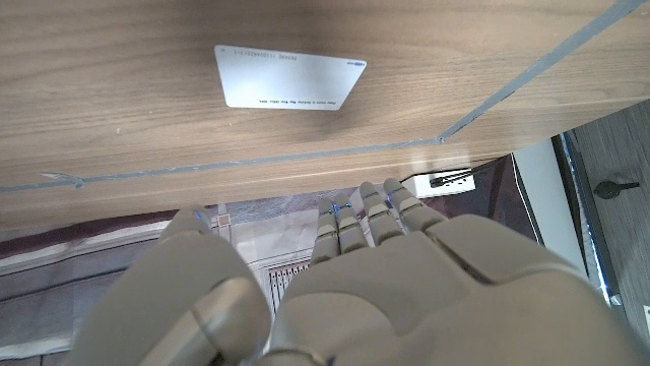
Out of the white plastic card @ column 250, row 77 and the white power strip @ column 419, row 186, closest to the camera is the white plastic card.
